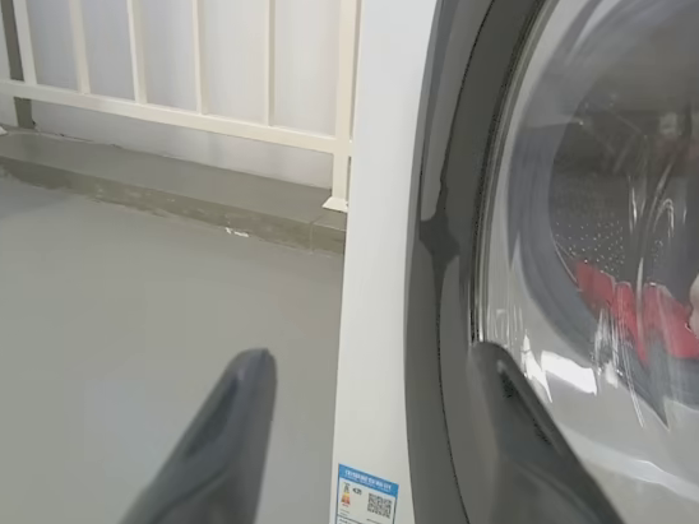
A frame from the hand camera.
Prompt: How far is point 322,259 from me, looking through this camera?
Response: 131cm

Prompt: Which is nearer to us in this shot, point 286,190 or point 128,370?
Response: Point 128,370

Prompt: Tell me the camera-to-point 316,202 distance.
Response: 137cm

